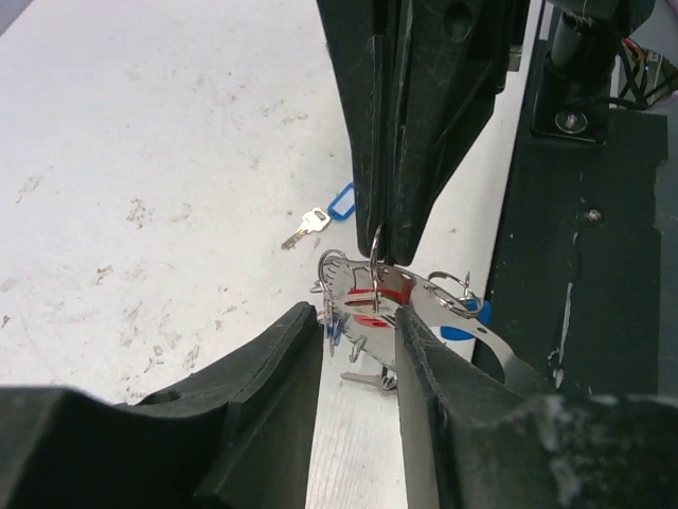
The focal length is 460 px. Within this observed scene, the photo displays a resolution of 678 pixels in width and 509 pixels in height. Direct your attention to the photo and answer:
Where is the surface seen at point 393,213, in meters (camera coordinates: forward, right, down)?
(0.155, 0.019, -0.014)

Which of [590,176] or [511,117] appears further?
[511,117]

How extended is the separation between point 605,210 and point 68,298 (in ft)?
1.64

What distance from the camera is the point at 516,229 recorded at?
1.317ft

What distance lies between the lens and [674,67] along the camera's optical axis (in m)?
0.46

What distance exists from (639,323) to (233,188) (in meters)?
0.39

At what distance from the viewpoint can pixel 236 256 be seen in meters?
0.43

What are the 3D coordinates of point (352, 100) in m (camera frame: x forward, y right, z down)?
(0.144, 0.004, -0.048)

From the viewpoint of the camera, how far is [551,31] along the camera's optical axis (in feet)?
1.63

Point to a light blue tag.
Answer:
[344,203]

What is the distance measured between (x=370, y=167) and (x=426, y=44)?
41 mm

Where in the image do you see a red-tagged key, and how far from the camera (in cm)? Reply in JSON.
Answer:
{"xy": [370, 302], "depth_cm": 17.5}

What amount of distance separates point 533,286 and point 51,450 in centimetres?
38.8

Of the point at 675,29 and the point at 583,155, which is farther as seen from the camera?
the point at 675,29

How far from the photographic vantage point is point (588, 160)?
0.42m

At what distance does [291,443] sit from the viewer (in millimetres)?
101

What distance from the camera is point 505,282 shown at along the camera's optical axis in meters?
0.38

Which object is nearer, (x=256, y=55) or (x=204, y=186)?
(x=204, y=186)

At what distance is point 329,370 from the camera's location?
372 millimetres
